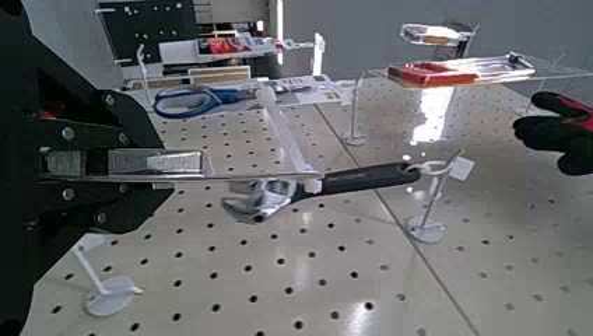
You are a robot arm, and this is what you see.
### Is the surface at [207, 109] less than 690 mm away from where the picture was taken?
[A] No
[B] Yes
[B]

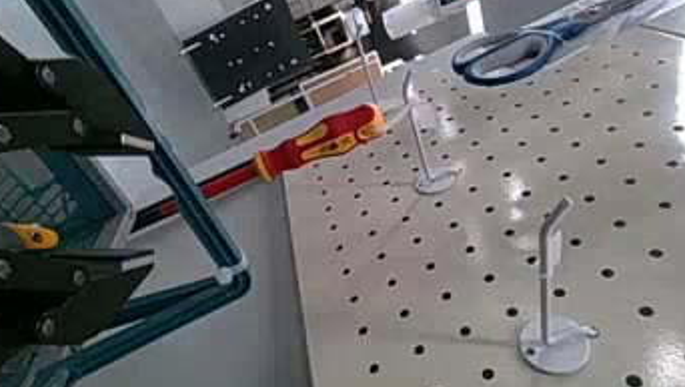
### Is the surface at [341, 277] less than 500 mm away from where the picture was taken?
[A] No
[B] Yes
[B]

